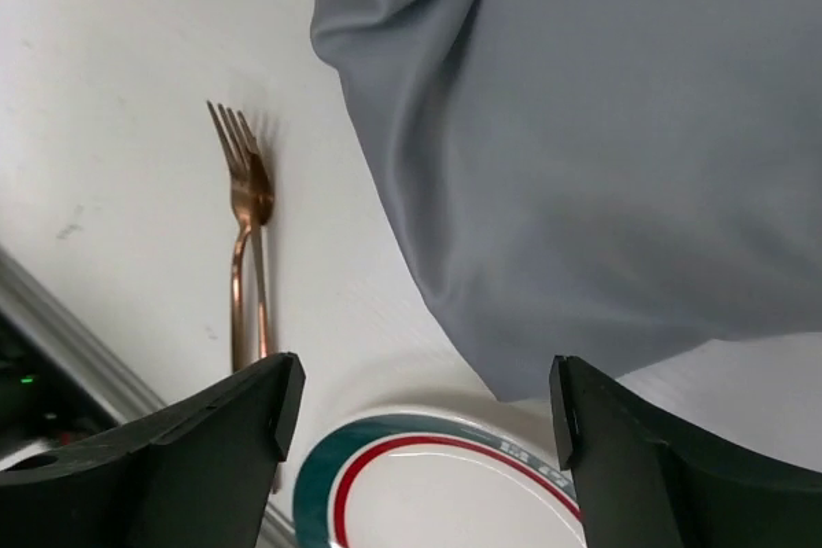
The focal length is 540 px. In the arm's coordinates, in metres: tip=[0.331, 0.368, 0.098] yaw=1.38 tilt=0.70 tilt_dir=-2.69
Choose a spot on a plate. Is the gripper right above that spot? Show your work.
Plate: at (434, 525)
Going straight down, the gripper lands at: (516, 291)
Gap right in the image ≈ -0.040 m
Gap up in the image ≈ -0.133 m
Image right, in the arm's axes = (cos(yaw), sin(yaw)) = (cos(1.38), sin(1.38)) = (0.190, 0.982)
Image up, in the arm's axes = (-sin(yaw), cos(yaw)) = (-0.982, 0.190)
Move = gap right × image right + gap up × image up = -0.040 × (0.190, 0.982) + (-0.133) × (-0.982, 0.190) = (0.123, -0.065) m
Target = tip + move = (0.331, 0.368) + (0.123, -0.065) = (0.454, 0.303) m
Distance to move = √(0.123² + (-0.065)²) = 0.139 m
Lined up (within 0.02 m)? 0.139 ≥ 0.02, so no
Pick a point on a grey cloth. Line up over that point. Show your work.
Grey cloth: at (619, 161)
Going straight down, the gripper lands at: (516, 291)
Gap right in the image ≈ 0.035 m
Gap up in the image ≈ 0.052 m
Image right, in the arm's axes = (cos(yaw), sin(yaw)) = (cos(1.38), sin(1.38)) = (0.190, 0.982)
Image up, in the arm's axes = (-sin(yaw), cos(yaw)) = (-0.982, 0.190)
Move = gap right × image right + gap up × image up = 0.035 × (0.190, 0.982) + 0.052 × (-0.982, 0.190) = (-0.044, 0.044) m
Target = tip + move = (0.331, 0.368) + (-0.044, 0.044) = (0.287, 0.412) m
Distance to move = √((-0.044)² + 0.044²) = 0.062 m
Lined up before moving (within 0.02 m)? 0.062 ≥ 0.02, so no
